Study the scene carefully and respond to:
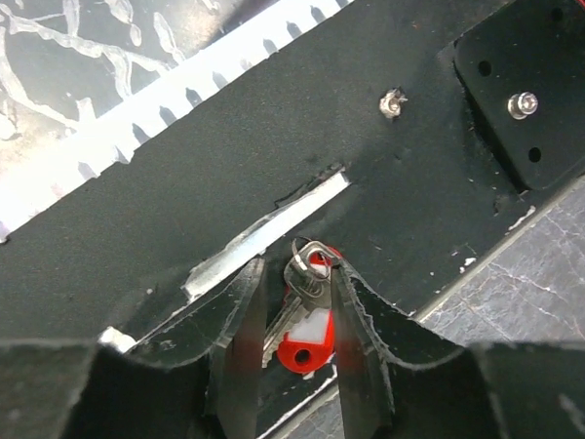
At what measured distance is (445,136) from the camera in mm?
164

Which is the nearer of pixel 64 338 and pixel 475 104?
pixel 64 338

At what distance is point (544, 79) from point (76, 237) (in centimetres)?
18.4

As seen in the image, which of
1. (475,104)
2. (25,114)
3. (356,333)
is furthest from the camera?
(475,104)

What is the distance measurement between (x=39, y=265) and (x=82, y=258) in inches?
0.52

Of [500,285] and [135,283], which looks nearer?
[135,283]

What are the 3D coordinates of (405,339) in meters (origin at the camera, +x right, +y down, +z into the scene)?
(0.021, 0.023, 0.079)

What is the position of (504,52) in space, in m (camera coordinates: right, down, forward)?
(0.083, -0.065, 0.161)

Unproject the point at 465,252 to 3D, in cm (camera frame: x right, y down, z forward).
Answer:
(7.1, 1.3, 17.1)

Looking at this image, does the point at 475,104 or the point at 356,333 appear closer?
the point at 356,333

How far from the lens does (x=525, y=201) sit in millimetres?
176

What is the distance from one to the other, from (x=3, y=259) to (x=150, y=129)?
63 millimetres

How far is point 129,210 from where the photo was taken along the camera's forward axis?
14.3cm

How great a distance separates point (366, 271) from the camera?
6.38 inches

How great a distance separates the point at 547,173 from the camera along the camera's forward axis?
16.7 cm

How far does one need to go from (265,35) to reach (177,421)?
130 mm

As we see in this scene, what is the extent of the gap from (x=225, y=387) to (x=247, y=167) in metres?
0.084

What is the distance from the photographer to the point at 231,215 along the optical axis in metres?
0.150

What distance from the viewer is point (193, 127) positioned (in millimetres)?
145

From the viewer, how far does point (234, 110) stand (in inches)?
5.81

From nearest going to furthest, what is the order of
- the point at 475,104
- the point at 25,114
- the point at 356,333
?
the point at 356,333 → the point at 25,114 → the point at 475,104

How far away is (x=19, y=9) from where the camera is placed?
0.133m
